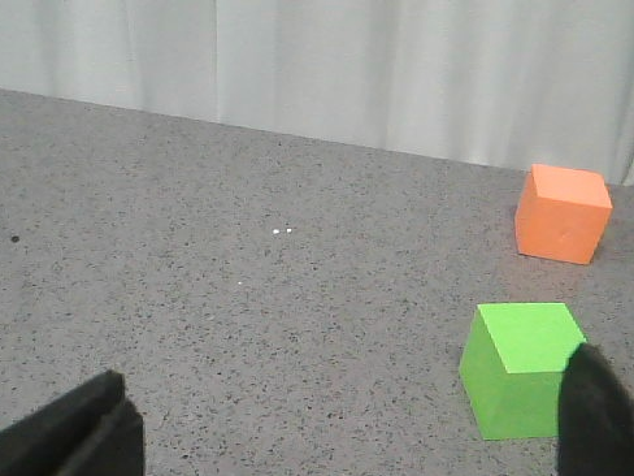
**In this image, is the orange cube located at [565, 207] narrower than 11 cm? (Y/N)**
Y

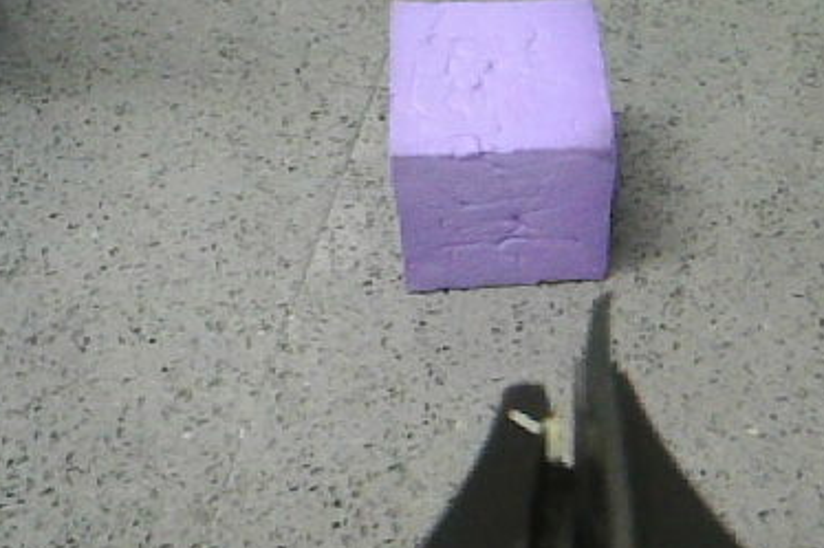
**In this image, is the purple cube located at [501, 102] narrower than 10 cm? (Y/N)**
Y

